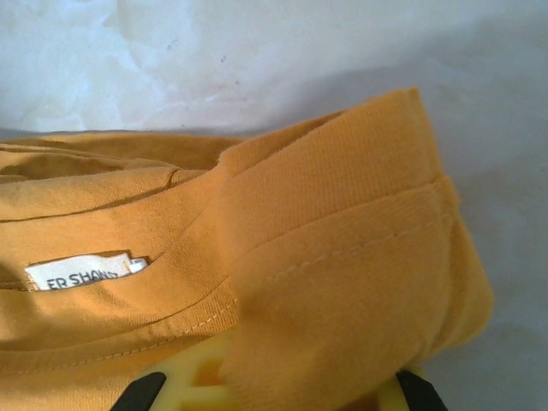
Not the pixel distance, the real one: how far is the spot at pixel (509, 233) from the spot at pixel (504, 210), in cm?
0.5 cm.
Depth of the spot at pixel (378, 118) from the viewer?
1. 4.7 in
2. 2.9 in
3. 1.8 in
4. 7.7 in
2.
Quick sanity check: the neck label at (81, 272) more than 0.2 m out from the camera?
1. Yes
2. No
2.
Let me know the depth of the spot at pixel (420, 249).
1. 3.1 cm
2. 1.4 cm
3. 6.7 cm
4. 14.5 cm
3.
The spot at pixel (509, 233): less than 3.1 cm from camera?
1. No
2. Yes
1.
